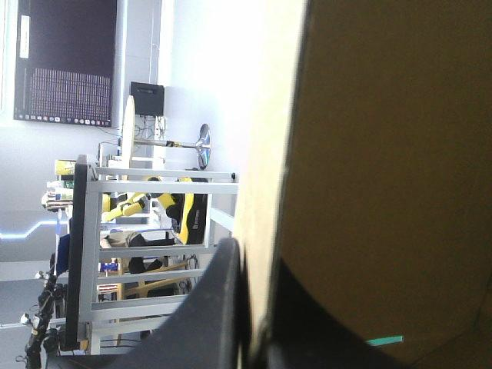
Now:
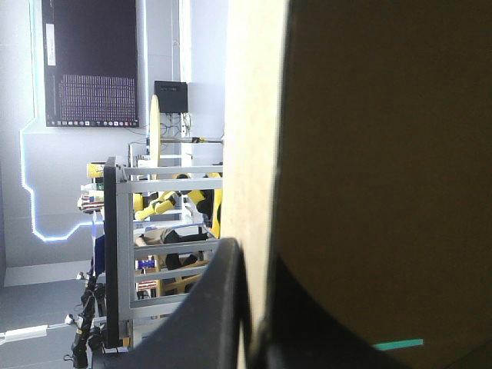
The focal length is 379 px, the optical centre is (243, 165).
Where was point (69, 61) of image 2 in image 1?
[43, 55]
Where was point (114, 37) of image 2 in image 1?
[93, 34]
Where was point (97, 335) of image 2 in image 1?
[53, 337]
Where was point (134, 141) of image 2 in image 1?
[106, 140]
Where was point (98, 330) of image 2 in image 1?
[54, 331]
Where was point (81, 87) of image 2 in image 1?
[54, 82]
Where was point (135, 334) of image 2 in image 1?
[94, 337]
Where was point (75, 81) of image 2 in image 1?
[48, 75]
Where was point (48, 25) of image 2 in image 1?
[23, 17]
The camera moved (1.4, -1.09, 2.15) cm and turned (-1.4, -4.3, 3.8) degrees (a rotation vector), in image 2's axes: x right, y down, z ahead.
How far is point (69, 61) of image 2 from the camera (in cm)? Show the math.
Same point in image 1: (43, 55)
Lens distortion: small
Without the rotation = (43, 55) rotated by (1.4, 4.3, -3.8) degrees = (70, 61)
Disparity in x = 70 − 69 = 1 px, too small to triangulate
Estimated depth ≈ 556.9 cm
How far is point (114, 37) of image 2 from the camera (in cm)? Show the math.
Same point in image 1: (93, 34)
Lens distortion: small
Without the rotation = (93, 34) rotated by (1.4, 4.3, -3.8) degrees = (116, 36)
Disparity in x = 116 − 114 = 2 px, too small to triangulate
Estimated depth ≈ 573.5 cm
